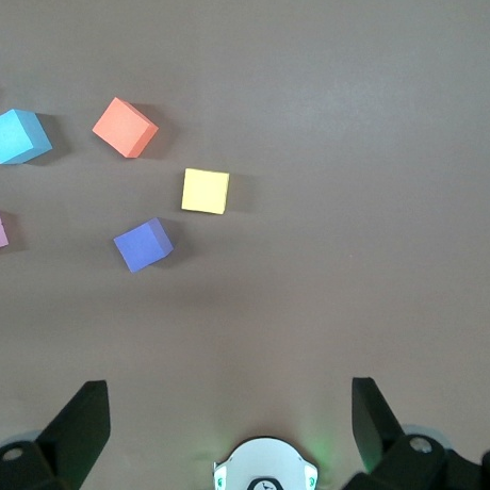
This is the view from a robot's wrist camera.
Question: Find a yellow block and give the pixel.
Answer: x=206, y=191

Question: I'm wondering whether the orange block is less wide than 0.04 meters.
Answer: No.

